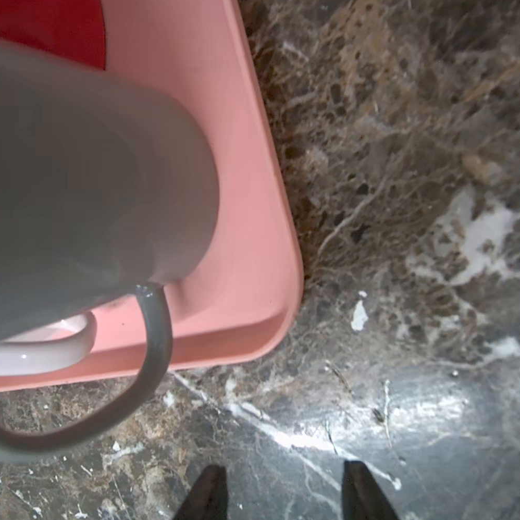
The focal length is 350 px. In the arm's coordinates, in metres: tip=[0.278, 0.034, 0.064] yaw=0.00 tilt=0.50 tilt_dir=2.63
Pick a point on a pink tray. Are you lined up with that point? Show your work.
Pink tray: at (176, 38)
Spot straight below the gripper: (338, 385)
Offset right in the image ≈ -0.066 m
Offset up in the image ≈ 0.125 m
Image right, in the arm's axes = (cos(yaw), sin(yaw)) = (cos(0.00), sin(0.00)) = (1.000, 0.000)
Image up, in the arm's axes = (-sin(yaw), cos(yaw)) = (0.000, 1.000)
Move = offset right × image right + offset up × image up = -0.066 × (1.000, 0.000) + 0.125 × (0.000, 1.000) = (-0.066, 0.125) m
Target = tip + move = (0.278, 0.034) + (-0.066, 0.125) = (0.212, 0.159) m
Distance to move = √((-0.066)² + 0.125²) = 0.141 m
Lined up (within 0.02 m)? 0.141 ≥ 0.02, so no
